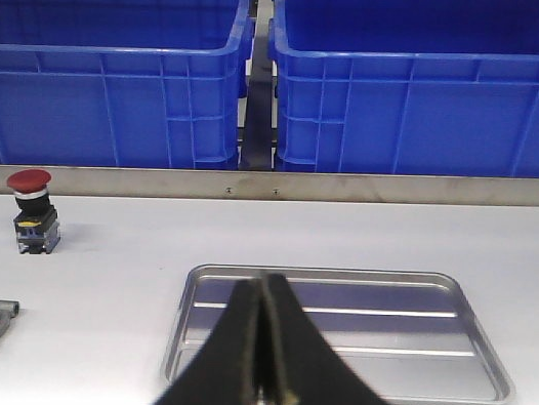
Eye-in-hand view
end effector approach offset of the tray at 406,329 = 223 millimetres
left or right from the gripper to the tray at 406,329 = Right
